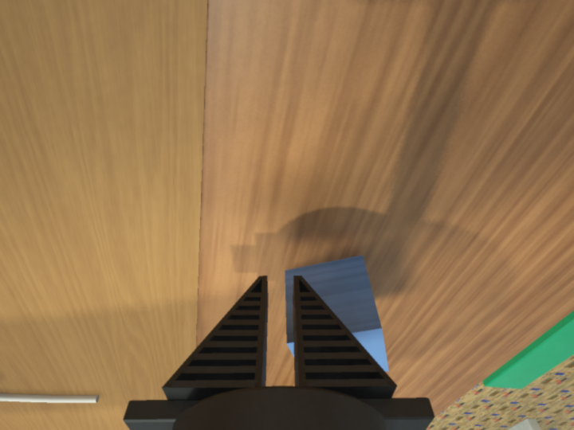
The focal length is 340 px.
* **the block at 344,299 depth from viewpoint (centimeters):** 15.6
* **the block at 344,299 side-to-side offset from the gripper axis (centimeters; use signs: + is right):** 2.9
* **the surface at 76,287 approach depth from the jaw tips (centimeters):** 2.6
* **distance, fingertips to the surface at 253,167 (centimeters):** 5.2
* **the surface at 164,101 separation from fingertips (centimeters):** 8.5
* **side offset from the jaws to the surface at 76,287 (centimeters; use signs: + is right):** -11.0
